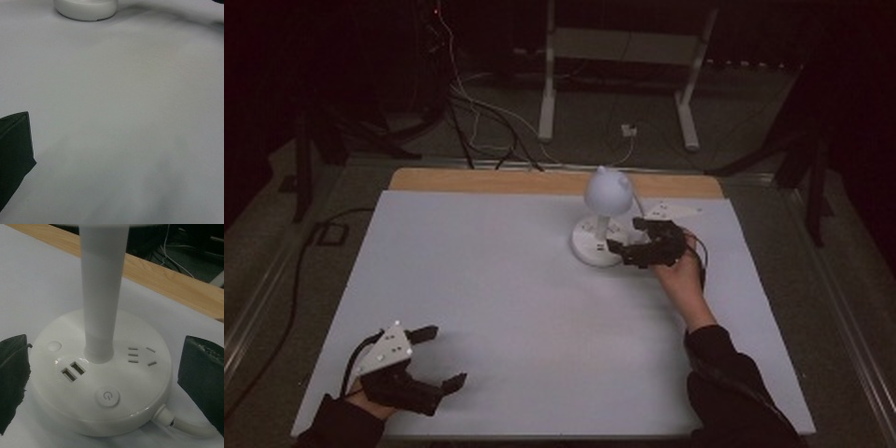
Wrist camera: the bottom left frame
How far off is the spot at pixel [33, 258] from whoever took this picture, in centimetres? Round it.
32 cm from the camera.
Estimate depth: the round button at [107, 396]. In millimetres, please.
141 mm or so.
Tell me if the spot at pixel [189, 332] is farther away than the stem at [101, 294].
Yes
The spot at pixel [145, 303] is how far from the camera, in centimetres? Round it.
About 26 cm from the camera.
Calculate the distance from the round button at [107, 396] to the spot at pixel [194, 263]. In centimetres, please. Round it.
approx 171 cm
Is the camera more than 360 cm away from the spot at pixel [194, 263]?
No
